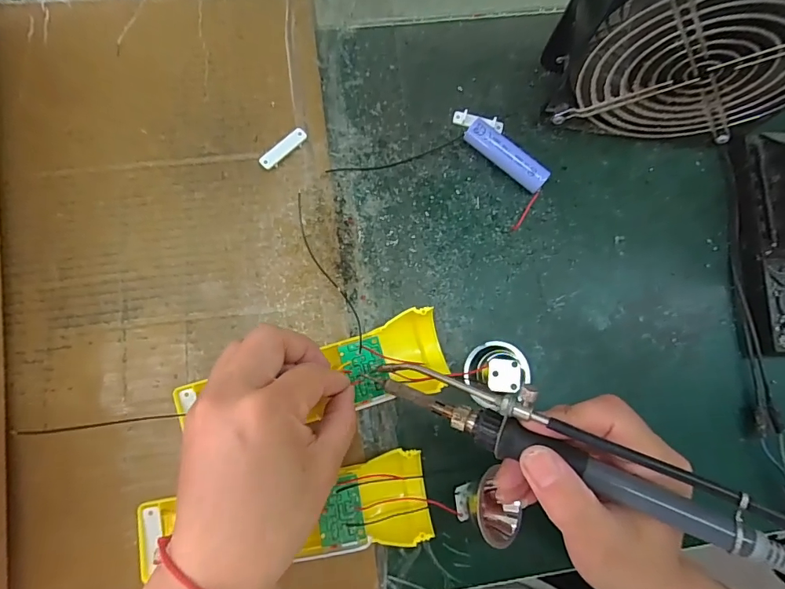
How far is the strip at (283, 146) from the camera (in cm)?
29.8
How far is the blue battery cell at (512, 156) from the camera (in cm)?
30.9
